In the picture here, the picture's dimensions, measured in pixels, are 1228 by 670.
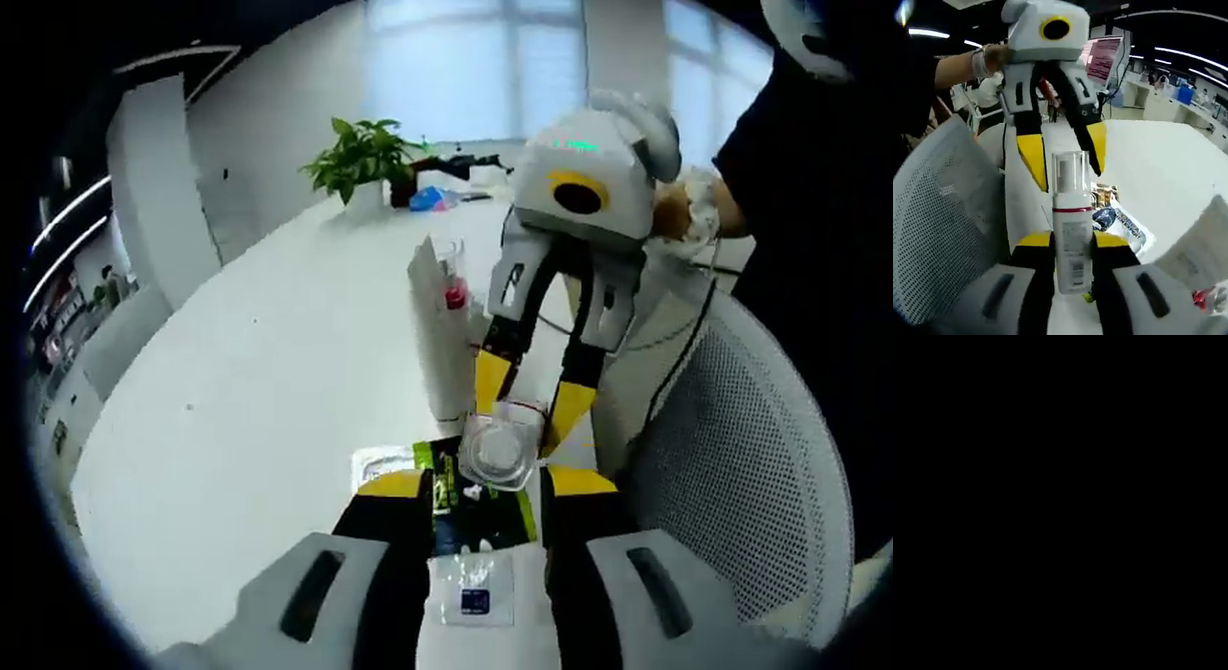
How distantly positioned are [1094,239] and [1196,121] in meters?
3.50

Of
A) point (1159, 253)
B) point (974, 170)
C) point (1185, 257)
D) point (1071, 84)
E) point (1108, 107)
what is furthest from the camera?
point (1108, 107)

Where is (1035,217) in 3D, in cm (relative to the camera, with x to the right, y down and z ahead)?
(-4.6, 8.7, 24.5)

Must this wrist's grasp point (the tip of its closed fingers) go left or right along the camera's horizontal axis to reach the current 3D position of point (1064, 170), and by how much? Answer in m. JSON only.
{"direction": "left", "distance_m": 0.021}

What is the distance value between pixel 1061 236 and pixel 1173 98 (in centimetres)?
302.6

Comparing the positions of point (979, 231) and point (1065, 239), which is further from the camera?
point (979, 231)

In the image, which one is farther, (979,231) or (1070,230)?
(979,231)

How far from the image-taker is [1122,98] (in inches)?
118.77

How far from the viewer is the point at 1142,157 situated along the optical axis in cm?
38.8

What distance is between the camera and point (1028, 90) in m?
0.12

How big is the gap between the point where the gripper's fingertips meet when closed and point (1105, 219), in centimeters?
12.7

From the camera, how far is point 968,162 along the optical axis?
0.735 feet

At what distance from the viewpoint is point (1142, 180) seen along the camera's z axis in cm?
31.4

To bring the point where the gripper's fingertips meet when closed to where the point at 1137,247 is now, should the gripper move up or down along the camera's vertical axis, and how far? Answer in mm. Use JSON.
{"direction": "down", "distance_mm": 76}

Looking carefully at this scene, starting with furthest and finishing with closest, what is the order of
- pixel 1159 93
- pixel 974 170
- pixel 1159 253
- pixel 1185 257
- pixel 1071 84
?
1. pixel 1159 93
2. pixel 974 170
3. pixel 1159 253
4. pixel 1071 84
5. pixel 1185 257

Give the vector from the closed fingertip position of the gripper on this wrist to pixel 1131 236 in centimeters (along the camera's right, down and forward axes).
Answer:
(9.1, 6.2, 7.9)

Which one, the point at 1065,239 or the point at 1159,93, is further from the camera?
the point at 1159,93

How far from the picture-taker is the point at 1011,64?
115mm

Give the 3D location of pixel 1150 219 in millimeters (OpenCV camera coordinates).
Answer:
(169, 101, 231)

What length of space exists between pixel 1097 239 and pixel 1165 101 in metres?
2.89

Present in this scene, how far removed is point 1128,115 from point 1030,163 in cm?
319.8

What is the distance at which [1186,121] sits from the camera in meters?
1.95

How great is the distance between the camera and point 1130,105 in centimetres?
320.3

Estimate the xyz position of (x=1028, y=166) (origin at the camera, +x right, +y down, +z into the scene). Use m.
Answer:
(-0.025, -0.001, 0.115)

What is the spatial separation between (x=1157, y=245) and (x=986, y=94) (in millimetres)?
1561

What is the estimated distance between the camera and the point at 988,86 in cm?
114.3

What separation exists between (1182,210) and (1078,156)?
0.30 metres
